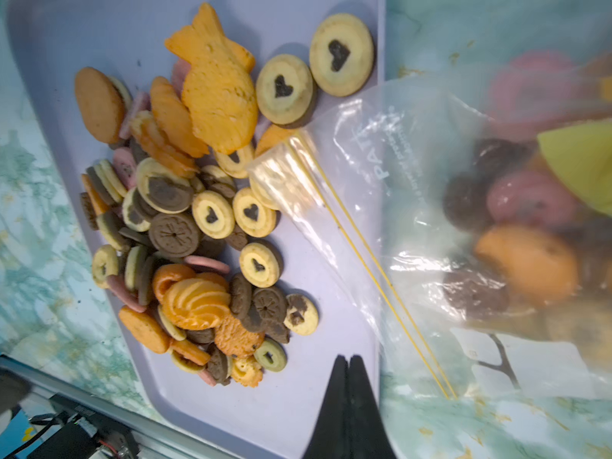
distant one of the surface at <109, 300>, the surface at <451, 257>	surface at <109, 300>
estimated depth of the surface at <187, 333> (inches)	8.1
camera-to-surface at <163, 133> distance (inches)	5.7
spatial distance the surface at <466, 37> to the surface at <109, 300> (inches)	13.6
